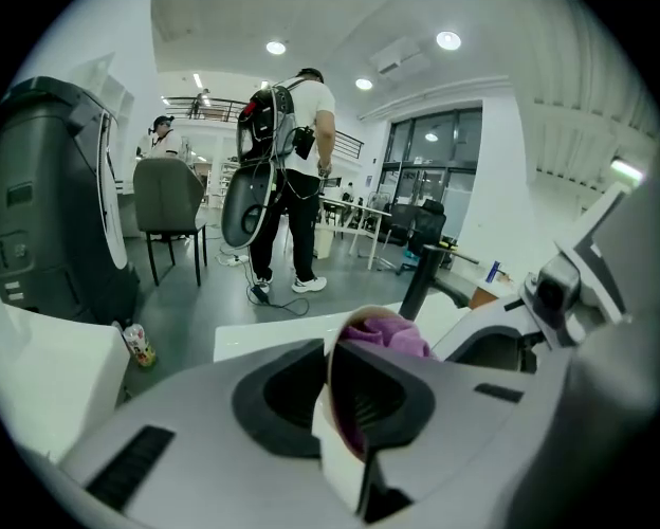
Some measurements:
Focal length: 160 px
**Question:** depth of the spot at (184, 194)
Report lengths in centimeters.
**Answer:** 58.9 cm, roughly.

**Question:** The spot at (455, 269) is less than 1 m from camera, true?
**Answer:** No

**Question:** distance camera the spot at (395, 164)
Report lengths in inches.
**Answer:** 175.4 in, roughly.

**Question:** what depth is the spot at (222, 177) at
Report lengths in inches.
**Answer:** Roughly 139.0 in.

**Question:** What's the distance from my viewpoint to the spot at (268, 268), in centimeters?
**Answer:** Close to 105.0 cm.

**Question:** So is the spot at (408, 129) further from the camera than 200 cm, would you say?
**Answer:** Yes

